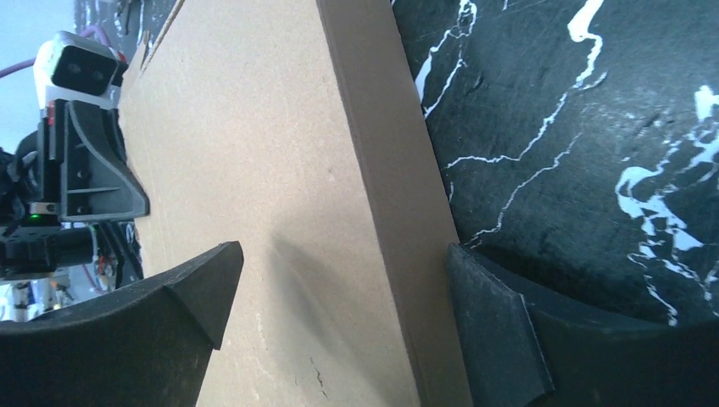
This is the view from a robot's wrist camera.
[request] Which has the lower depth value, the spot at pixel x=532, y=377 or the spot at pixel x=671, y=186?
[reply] the spot at pixel x=532, y=377
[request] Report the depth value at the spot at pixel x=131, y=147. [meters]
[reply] about 0.301 m
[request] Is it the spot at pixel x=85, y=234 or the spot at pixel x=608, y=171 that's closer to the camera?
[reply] the spot at pixel x=608, y=171
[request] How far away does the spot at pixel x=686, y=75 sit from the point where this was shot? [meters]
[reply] about 0.114 m
